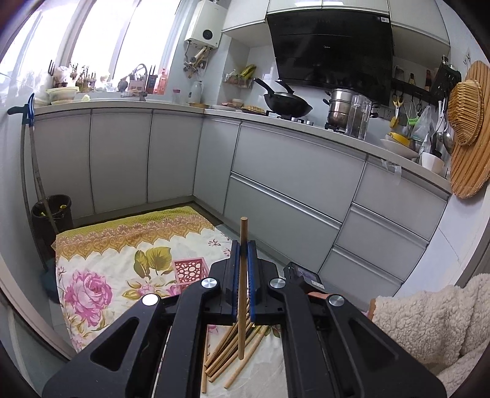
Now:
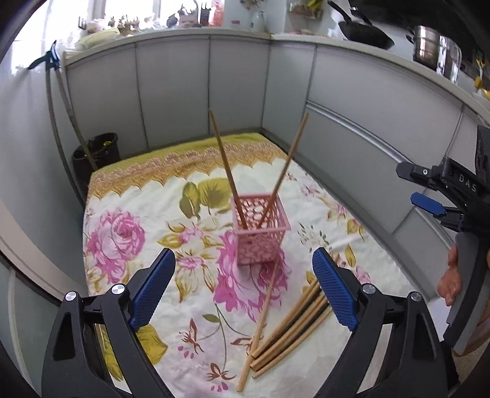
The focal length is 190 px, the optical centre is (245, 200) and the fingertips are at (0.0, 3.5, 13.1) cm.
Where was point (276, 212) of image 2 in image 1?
[204, 270]
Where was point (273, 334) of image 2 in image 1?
[217, 349]
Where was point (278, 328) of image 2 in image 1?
[219, 345]
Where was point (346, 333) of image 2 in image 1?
[272, 346]
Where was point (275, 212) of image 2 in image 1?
[203, 270]
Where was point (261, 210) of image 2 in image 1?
[194, 269]
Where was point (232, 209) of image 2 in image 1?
[174, 269]
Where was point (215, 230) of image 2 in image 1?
[163, 286]
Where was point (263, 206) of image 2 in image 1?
[195, 267]
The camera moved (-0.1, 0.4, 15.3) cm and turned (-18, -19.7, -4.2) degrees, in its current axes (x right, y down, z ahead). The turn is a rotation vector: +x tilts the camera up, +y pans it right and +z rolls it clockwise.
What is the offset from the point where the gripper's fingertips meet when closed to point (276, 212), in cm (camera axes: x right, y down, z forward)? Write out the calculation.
In image 1: (204, 270)
Lens distortion: small
Corrected for the turn = (204, 270) rotated by (18, 19.7, 4.2) degrees = (268, 206)
Shift in x = 268 - 276 = -8 px, too small to triangulate
Depth by eye ~ 29.3 cm
Right of the camera = (x - centre x) * depth / focal length = (276 - 245) * 29.3 / 190 = 4.8 cm
Down from the camera = (y - centre y) * depth / focal length = (212 - 200) * 29.3 / 190 = 1.9 cm
Offset = (right, down, depth) - fingertips = (4.8, 1.9, 29.3) - (0.0, 3.5, 13.1) = (4.8, -1.6, 16.2) cm
Would closing now pinch that exact spot? no
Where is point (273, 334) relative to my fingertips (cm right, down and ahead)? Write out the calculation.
In image 1: (217, 349)
Lens distortion: too large to triangulate
Depth by eye ~ 22.1 cm
Right of the camera ~ 4.1 cm
Down from the camera ~ 19.3 cm
Offset = (right, down, depth) - fingertips = (4.1, 19.3, 22.1) - (0.0, 3.5, 13.1) = (4.1, 15.8, 9.0) cm
Would closing now pinch that exact spot? no
